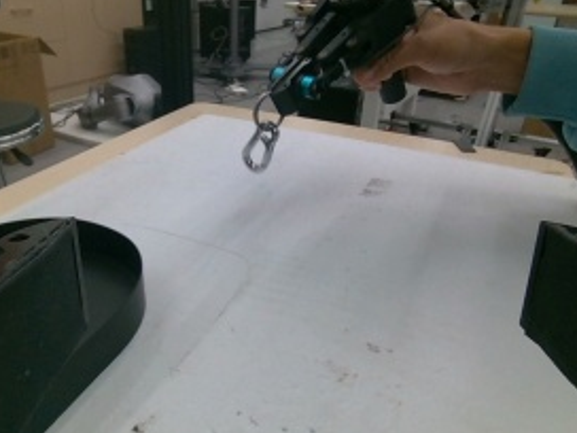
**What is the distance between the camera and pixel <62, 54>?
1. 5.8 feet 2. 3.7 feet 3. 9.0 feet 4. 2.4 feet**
3. 9.0 feet

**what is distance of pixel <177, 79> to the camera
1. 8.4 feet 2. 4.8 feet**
2. 4.8 feet

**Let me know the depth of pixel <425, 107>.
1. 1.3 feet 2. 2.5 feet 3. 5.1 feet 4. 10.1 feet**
4. 10.1 feet

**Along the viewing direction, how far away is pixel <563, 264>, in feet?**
0.3 feet.

